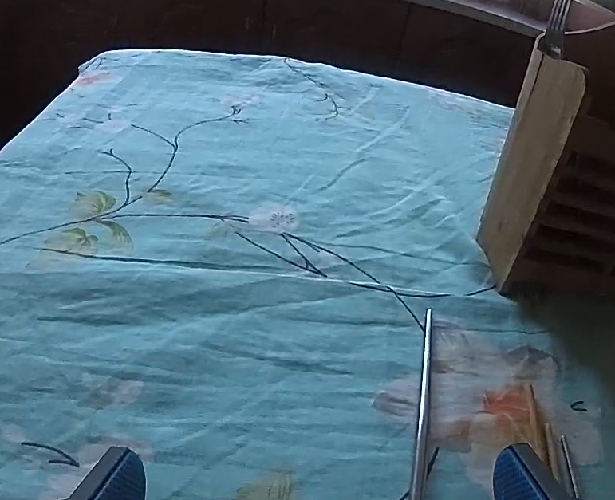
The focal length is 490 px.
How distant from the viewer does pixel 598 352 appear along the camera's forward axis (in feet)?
0.796

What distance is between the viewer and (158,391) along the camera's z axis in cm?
18.5

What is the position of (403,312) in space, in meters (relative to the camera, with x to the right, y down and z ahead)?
(0.048, 0.031, 0.243)

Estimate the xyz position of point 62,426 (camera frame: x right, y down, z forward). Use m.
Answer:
(-0.095, 0.065, 0.164)

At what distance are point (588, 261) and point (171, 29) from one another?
1.179 m

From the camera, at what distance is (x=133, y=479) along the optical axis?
9.9cm

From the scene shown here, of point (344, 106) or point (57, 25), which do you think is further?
point (57, 25)

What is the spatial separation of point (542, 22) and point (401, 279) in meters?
1.422

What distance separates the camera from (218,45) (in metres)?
1.181

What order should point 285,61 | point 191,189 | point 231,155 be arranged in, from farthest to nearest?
point 285,61 > point 231,155 > point 191,189

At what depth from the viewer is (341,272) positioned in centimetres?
26.0

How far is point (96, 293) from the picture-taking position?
22.1cm

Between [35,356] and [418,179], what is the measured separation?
28.0 cm

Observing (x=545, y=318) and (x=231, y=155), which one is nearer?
(x=545, y=318)

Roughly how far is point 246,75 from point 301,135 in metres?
0.148

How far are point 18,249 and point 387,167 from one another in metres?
0.259

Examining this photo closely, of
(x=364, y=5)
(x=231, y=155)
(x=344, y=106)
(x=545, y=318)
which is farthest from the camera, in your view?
(x=364, y=5)

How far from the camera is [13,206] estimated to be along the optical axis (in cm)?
26.6

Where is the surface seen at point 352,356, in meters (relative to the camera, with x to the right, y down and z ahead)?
(0.020, 0.047, 0.215)

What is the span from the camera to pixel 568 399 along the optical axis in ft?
0.695

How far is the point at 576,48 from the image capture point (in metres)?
0.237

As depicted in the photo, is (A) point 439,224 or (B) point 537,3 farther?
(B) point 537,3

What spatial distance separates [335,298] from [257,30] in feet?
3.582
